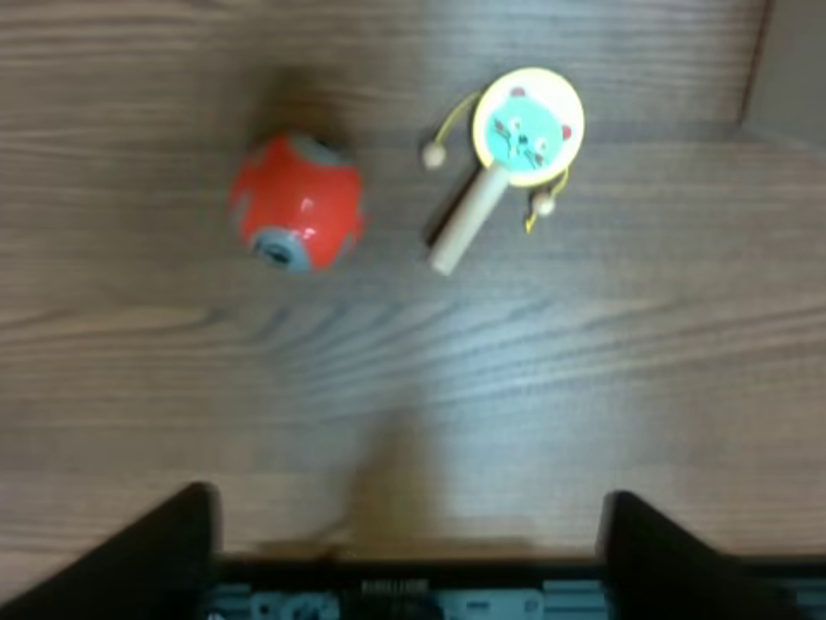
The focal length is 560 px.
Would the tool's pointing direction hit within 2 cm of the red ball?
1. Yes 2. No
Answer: 2.
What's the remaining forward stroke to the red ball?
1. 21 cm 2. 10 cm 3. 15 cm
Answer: 3.
